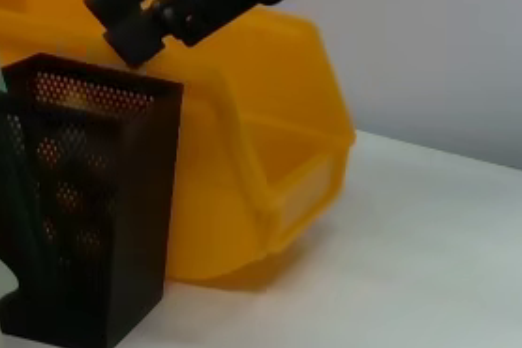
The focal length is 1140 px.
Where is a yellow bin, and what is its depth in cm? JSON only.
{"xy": [267, 132], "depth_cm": 65.7}
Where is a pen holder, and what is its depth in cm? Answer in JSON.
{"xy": [68, 157], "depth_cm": 46.8}
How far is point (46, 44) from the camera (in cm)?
53.3
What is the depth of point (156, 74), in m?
0.52
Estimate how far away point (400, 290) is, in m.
0.62
